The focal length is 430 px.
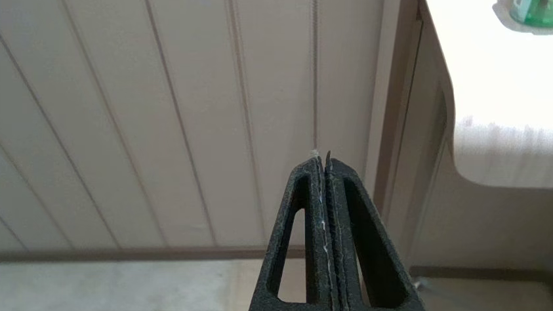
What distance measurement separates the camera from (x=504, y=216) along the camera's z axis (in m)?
0.861

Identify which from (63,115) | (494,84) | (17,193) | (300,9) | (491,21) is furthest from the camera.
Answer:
(17,193)

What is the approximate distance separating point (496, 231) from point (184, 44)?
2.385 feet

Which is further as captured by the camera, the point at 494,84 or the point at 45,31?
the point at 45,31

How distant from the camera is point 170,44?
0.674 meters

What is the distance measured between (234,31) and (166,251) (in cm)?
59.6

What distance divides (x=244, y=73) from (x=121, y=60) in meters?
0.194

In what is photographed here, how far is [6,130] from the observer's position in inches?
31.16

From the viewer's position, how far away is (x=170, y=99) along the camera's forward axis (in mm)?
742

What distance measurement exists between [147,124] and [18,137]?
0.246 meters

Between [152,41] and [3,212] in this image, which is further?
[3,212]

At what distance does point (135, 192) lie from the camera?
89.7cm

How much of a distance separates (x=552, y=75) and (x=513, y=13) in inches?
3.22

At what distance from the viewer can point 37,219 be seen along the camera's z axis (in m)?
0.958

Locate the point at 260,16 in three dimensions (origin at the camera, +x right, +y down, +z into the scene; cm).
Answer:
(-2.5, -20.0, 64.2)

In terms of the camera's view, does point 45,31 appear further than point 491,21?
Yes

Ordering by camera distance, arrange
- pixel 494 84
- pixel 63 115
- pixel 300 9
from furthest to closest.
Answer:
pixel 63 115, pixel 300 9, pixel 494 84

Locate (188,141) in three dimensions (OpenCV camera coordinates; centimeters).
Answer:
(-16.4, -2.5, 80.6)

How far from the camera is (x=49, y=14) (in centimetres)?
64.3

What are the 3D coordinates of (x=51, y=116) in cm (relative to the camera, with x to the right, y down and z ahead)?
(-39.5, -6.7, 76.7)

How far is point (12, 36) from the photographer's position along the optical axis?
0.668 meters

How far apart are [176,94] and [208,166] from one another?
0.557ft

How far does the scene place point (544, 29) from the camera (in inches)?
14.27
